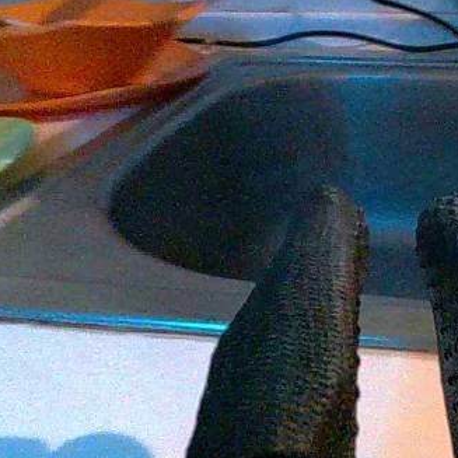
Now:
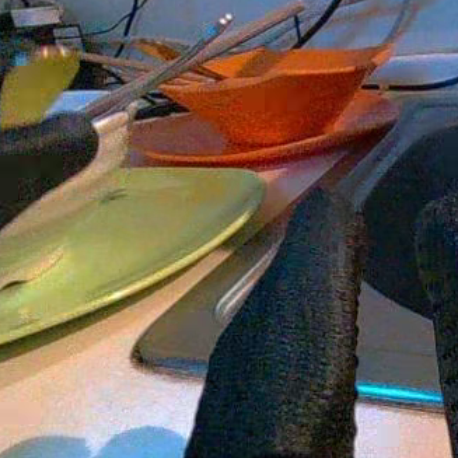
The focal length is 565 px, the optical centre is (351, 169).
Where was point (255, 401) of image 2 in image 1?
on the gripper
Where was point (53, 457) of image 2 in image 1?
out of view
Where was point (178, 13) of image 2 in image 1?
out of view
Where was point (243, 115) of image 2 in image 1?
[36, 62]
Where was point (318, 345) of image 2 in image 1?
on the gripper
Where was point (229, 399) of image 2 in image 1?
on the gripper
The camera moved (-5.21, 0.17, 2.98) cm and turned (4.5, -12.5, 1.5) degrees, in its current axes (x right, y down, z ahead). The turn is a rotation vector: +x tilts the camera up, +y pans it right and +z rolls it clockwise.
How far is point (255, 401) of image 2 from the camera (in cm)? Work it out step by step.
Same point in image 1: it moves with the camera, so can't triangulate
Estimated depth ≈ 5.9 cm
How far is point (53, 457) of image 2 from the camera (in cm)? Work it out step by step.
Same point in image 1: out of view, so can't triangulate
Estimated depth ≈ 15.6 cm
